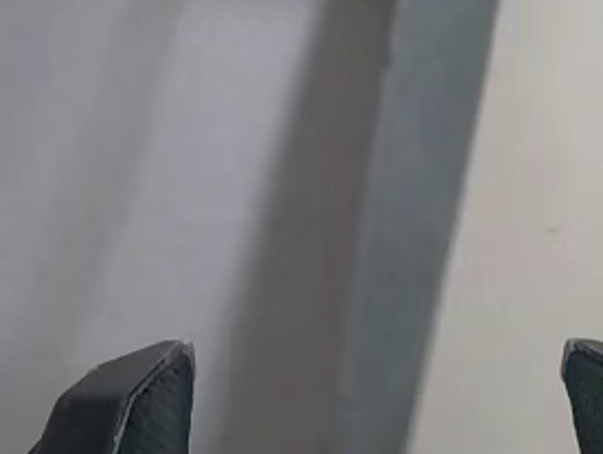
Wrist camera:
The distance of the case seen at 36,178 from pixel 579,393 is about 107 millimeters.
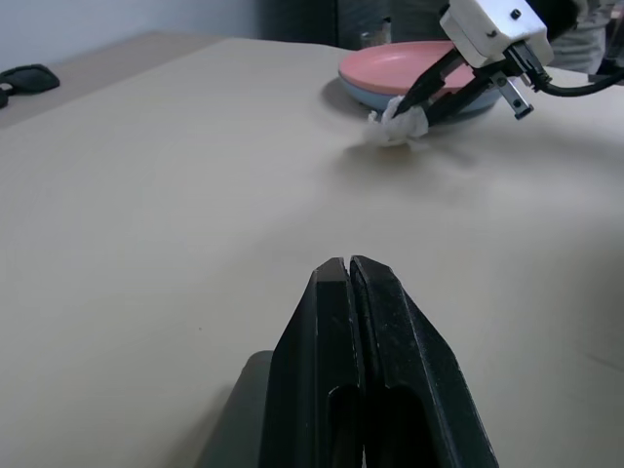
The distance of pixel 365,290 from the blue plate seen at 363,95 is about 341 millimeters.
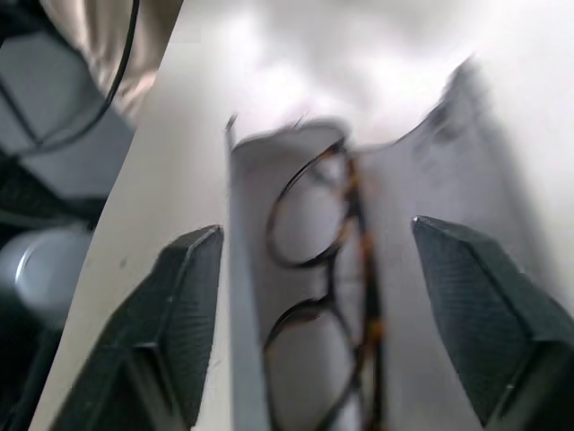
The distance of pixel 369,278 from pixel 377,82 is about 109 millimeters.
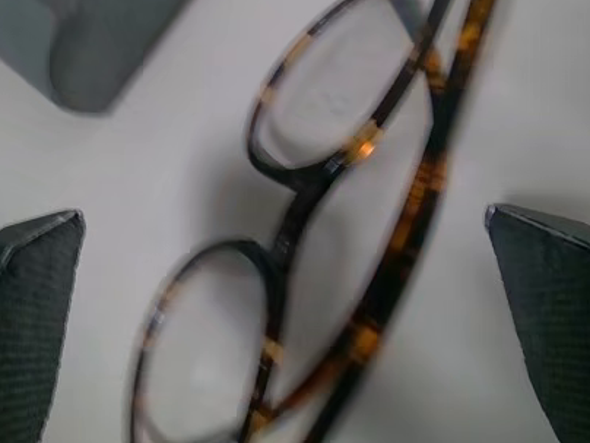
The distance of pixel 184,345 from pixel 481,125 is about 75 millimeters.
